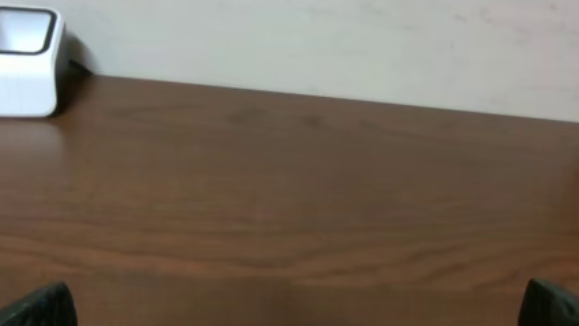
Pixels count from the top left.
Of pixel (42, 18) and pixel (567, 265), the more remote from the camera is pixel (42, 18).
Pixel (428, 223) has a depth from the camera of 395 mm.
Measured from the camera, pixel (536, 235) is 399 mm away.
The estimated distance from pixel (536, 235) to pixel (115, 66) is 529 mm.
